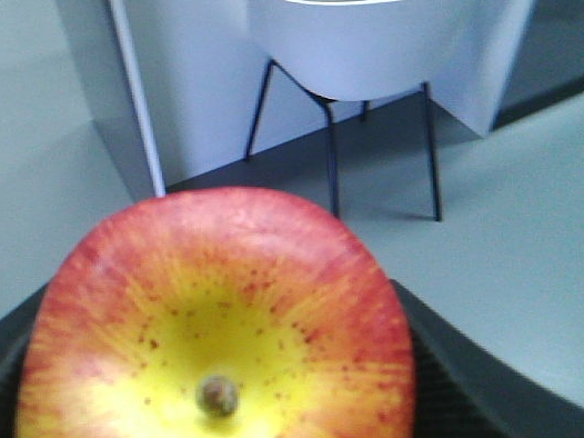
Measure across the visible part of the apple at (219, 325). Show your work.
Physical size: about 6.2 cm
Edges: (34, 325), (408, 325)
Apparent size = 408 - 34 = 374 px
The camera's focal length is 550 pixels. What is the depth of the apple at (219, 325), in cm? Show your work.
Depth = focal length * physical size / apparent size = 550 * 6.2 / 374 = 9.1 cm
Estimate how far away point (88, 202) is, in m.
1.77
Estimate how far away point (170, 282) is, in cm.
9.2
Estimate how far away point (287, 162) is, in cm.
184.9
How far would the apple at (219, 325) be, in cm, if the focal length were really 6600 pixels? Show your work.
Depth = focal length * physical size / apparent size = 6600 * 6.2 / 374 = 109.4 cm
